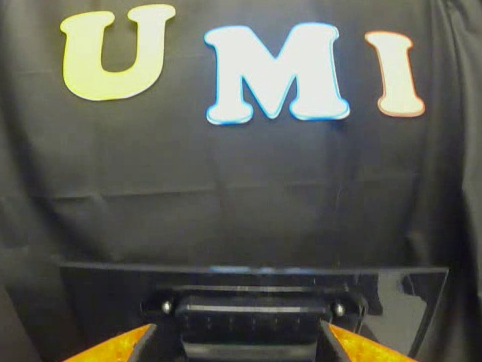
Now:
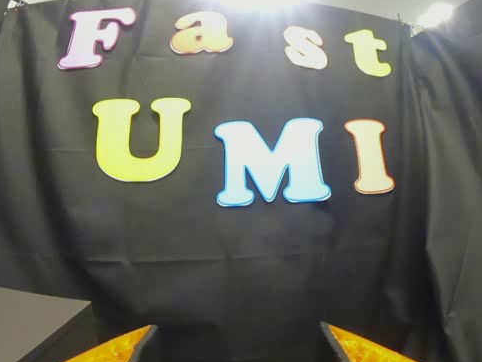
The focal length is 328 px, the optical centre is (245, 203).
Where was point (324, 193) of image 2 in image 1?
[341, 110]
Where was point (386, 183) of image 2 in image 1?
[415, 105]
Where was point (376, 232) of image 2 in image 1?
[402, 164]
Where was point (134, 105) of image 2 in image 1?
[108, 16]
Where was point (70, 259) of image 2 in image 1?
[36, 198]
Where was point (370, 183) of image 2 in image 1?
[396, 103]
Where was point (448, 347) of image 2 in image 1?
[480, 313]
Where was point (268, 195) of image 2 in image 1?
[271, 110]
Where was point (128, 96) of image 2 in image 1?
[102, 8]
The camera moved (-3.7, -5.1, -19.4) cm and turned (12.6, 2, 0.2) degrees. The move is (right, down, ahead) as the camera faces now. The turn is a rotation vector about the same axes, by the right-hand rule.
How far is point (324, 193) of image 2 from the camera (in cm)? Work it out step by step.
Match in image 1: (341, 110)
Lens distortion: too large to triangulate
Depth by eye ~ 104.2 cm
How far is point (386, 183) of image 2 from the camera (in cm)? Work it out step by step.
Match in image 1: (415, 105)
Lens distortion: too large to triangulate
Depth by eye ~ 107.8 cm
